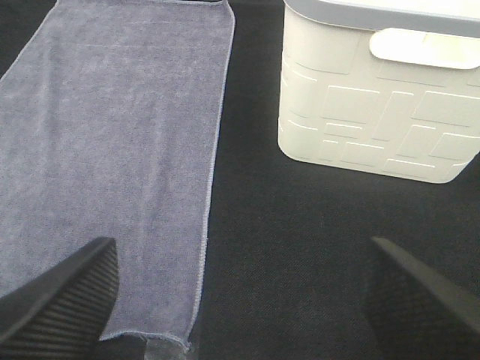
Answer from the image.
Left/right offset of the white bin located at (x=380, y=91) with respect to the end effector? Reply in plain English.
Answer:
The side offset from the fingertips to the white bin works out to 5.4 in right.
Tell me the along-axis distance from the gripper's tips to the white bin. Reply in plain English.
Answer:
The along-axis distance from the fingertips to the white bin works out to 9.9 in.
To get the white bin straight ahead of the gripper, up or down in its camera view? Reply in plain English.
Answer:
In the wrist camera frame, the gripper points at the white bin by going up.
